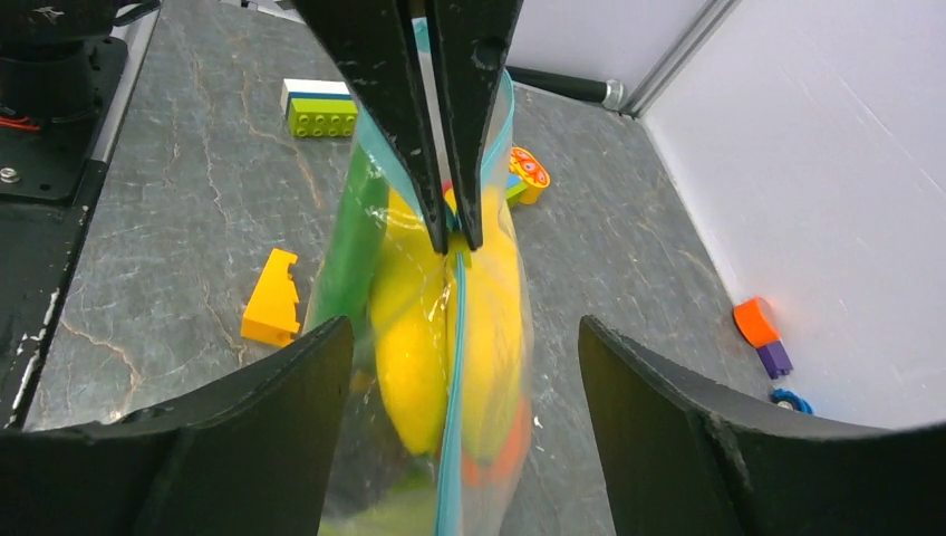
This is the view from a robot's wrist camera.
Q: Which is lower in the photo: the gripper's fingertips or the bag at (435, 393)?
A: the bag at (435, 393)
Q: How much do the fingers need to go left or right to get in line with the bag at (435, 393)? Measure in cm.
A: left by 1.1 centimeters
